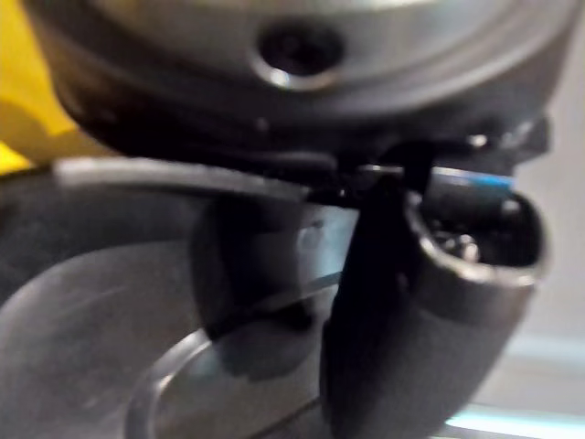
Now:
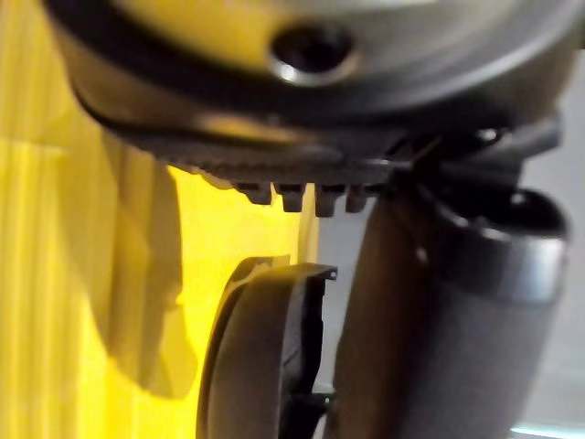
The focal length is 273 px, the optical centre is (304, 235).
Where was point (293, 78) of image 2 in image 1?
moved
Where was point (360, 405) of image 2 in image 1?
on the gripper
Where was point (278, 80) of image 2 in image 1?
moved
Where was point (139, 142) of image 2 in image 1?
on the gripper
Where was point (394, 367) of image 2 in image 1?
on the gripper
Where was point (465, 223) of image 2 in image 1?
on the gripper
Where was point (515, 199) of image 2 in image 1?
on the gripper
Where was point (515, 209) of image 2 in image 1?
on the gripper
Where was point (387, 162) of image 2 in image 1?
on the gripper
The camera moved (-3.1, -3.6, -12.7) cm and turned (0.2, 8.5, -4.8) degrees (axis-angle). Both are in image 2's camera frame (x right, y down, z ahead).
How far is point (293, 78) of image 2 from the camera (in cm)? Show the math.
Same point in image 1: it moved, so can't triangulate
Depth by eye ≈ 4.3 cm
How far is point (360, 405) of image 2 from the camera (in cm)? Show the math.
Same point in image 1: it moves with the camera, so can't triangulate
Depth by eye ≈ 6.6 cm
